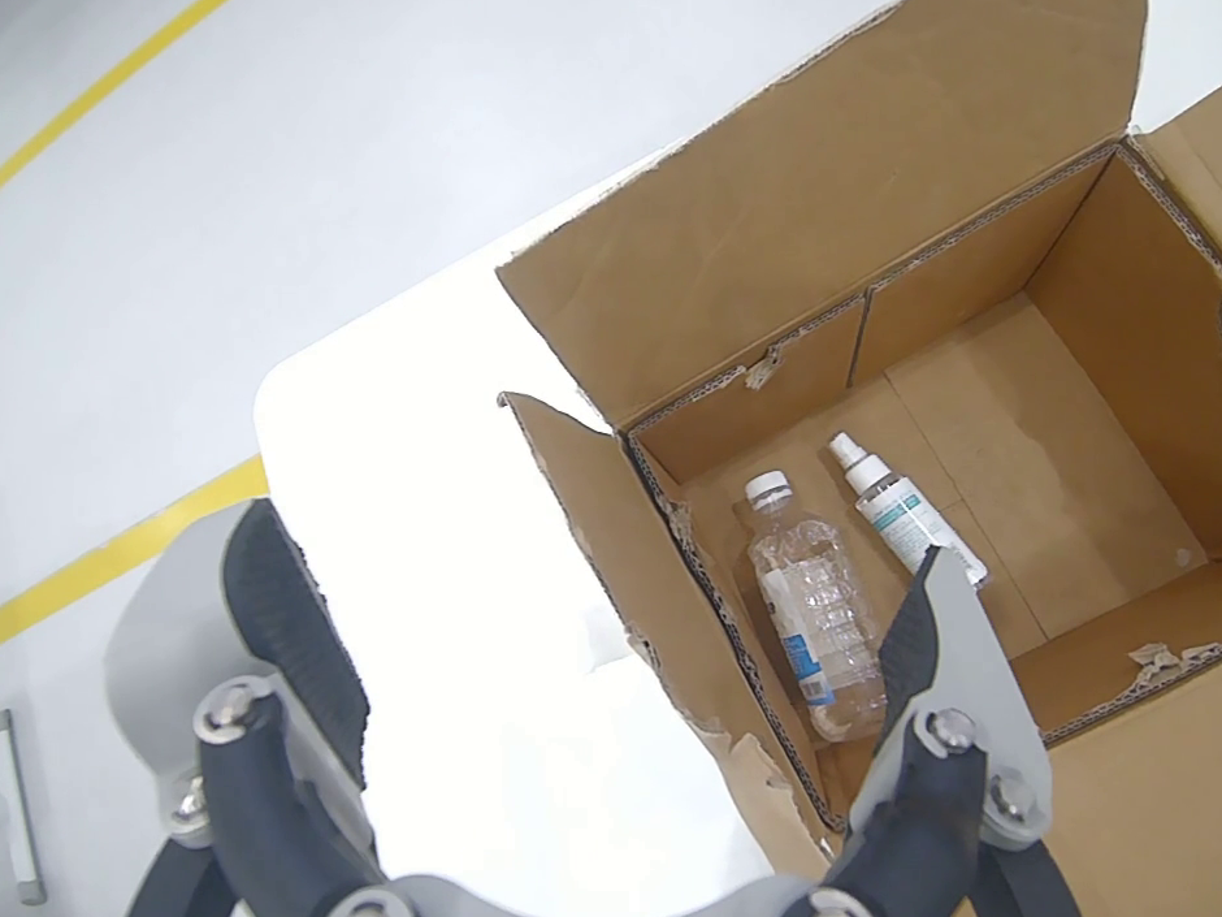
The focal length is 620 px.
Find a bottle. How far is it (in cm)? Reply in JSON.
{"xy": [811, 589], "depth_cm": 41.3}
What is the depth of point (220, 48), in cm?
161.4
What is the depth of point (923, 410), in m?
0.455
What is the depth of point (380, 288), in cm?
134.9
